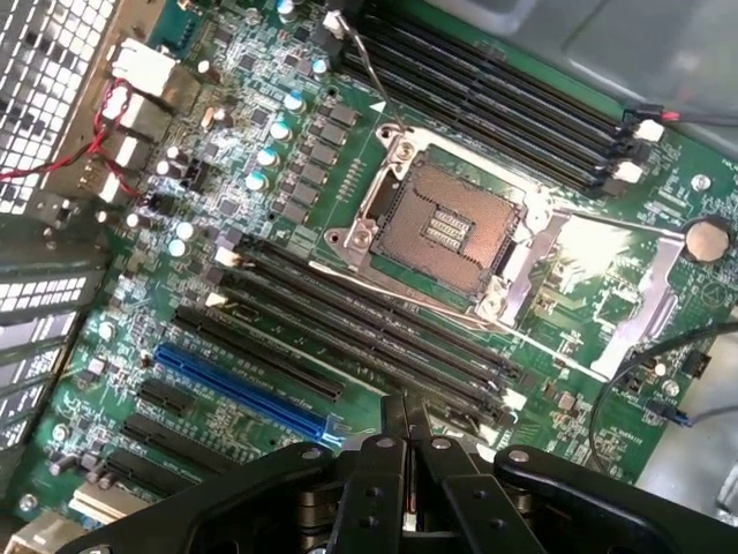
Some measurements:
The surface at (451, 426): less than 16 cm from camera? Answer yes or no. -> no
Can you tell how far the surface at (557, 405) is from the camera? Round it. -> 22 cm
Estimate how far from the lens the green motherboard @ (264, 128) is. Round it. -> 22 cm
From this vantage point, how far off is the surface at (560, 367)? Round it. -> 22 cm
Camera distance of the surface at (333, 276)? Round it. -> 22 cm
how far away is the surface at (428, 104) from the camera in this shot
Round it. -> 21 cm
What distance separates the surface at (100, 120) from the camera? Round it. -> 20 cm
